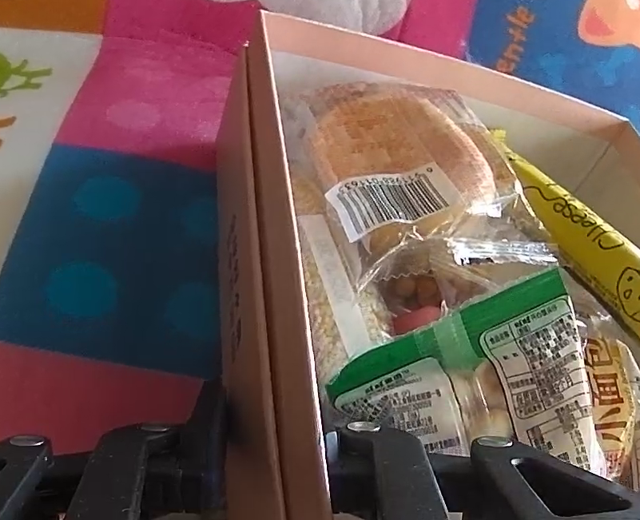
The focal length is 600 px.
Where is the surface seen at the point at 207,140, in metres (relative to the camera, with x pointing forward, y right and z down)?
(0.249, -0.047, -0.050)

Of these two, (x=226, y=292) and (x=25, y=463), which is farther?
(x=226, y=292)

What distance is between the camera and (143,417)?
16.4 centimetres

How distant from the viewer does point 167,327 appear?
0.610 ft

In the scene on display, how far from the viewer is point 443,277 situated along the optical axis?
0.17 meters

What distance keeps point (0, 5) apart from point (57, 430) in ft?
0.76

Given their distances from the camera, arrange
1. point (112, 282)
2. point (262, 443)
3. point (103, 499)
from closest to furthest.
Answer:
point (103, 499) < point (262, 443) < point (112, 282)

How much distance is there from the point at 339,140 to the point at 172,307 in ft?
0.26

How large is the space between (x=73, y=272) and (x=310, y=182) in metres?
0.08

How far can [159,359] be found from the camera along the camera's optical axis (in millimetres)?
178

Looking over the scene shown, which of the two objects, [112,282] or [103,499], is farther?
[112,282]

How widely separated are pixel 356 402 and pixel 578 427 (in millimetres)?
60

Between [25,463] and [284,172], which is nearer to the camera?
[25,463]

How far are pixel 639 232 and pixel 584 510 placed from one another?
0.613 feet

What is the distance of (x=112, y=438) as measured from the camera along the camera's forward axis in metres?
0.09

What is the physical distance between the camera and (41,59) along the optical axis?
10.81 inches

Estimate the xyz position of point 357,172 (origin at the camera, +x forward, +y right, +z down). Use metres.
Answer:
(0.192, 0.012, -0.028)

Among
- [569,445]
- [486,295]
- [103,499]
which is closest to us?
[103,499]

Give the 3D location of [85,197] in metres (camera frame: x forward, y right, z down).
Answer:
(0.211, -0.087, -0.023)

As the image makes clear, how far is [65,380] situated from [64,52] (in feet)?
0.63

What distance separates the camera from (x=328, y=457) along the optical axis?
9.9cm

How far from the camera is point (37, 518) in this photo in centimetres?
7.5

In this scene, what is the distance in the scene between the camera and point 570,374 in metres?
0.15
